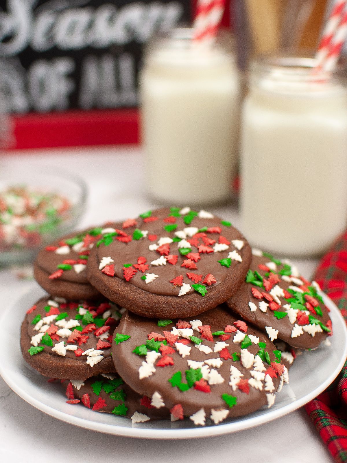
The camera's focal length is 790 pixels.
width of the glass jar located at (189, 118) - 6.9 centimetres
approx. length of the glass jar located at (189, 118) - 12.6 centimetres
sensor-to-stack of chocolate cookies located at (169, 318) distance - 37.5 centimetres
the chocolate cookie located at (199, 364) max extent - 8.1 centimetres
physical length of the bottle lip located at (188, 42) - 6.1 centimetres
